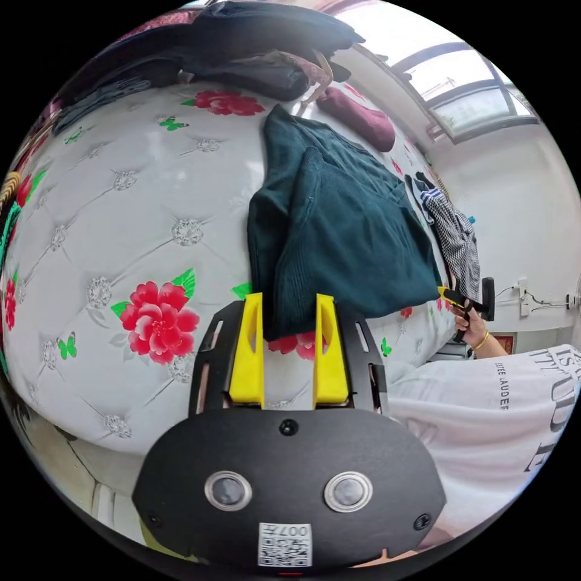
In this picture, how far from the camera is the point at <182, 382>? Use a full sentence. The camera sees the point at <182, 382> at a depth of 137 mm.
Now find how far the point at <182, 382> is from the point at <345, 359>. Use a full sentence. Measured in 3D, the distance from the point at <345, 359> to the point at <182, 382> is 159 mm.
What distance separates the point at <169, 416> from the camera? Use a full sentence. The distance between the lens and the point at <169, 416> is 122 mm.
